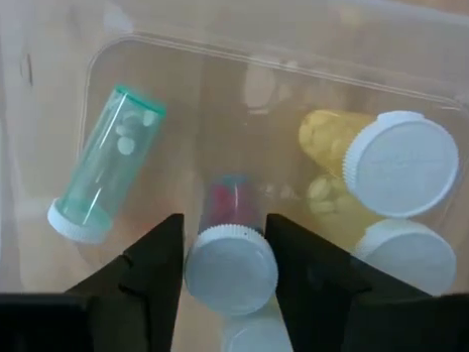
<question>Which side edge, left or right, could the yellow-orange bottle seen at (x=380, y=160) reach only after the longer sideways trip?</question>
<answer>left</answer>
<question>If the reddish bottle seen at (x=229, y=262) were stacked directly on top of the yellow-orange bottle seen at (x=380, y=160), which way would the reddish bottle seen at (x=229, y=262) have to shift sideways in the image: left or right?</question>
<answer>right</answer>
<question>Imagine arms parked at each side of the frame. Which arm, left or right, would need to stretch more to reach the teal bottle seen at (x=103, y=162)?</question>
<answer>right</answer>
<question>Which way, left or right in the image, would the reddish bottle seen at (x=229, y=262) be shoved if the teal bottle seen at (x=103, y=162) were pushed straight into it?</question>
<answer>right</answer>
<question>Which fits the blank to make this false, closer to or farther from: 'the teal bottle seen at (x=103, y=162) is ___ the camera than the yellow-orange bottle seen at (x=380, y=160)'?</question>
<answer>closer to</answer>
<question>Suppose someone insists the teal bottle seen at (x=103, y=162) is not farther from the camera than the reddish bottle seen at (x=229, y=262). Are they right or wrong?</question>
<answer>wrong</answer>
